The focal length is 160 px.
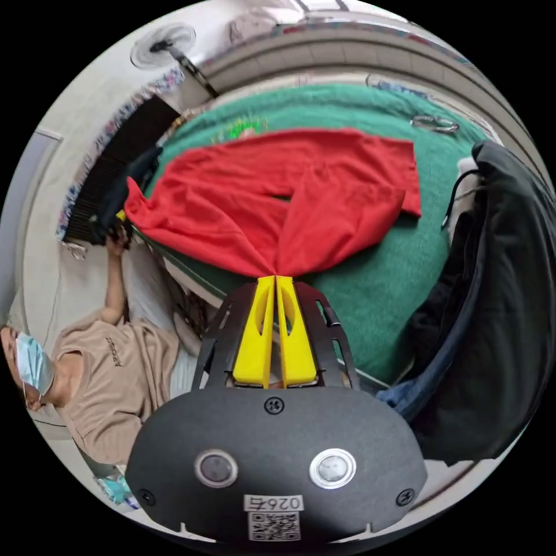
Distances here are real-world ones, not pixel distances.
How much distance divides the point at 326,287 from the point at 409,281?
124 mm

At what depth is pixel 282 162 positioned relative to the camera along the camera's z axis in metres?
0.297

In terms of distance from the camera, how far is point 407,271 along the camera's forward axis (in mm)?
191

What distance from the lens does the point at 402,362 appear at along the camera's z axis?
174mm

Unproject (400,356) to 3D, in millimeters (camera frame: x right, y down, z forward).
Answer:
(170, 106, 177)

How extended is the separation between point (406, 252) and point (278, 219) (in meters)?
0.211

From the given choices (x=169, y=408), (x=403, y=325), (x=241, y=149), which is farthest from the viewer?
(x=241, y=149)

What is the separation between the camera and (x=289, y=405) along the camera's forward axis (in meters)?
0.044

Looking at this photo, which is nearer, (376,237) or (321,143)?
(376,237)

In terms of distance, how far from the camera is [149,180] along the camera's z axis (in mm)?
591

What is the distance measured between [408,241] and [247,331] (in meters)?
0.253

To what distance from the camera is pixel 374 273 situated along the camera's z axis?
0.209 metres

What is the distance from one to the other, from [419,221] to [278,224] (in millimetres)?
234

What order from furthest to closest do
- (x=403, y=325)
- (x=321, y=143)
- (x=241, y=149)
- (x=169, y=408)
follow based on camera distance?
(x=241, y=149)
(x=321, y=143)
(x=403, y=325)
(x=169, y=408)

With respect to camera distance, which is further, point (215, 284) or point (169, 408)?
point (215, 284)

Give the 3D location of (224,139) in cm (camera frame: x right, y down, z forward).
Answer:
(-18.6, -47.6, 40.6)

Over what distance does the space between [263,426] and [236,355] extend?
0.113 ft

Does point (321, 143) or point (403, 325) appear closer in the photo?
point (403, 325)

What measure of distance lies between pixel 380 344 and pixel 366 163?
314mm

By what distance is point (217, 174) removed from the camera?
0.358 meters

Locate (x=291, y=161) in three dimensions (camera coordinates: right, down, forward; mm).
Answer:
(24, -251, 290)

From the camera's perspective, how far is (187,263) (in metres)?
0.354

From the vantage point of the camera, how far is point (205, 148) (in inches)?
16.25
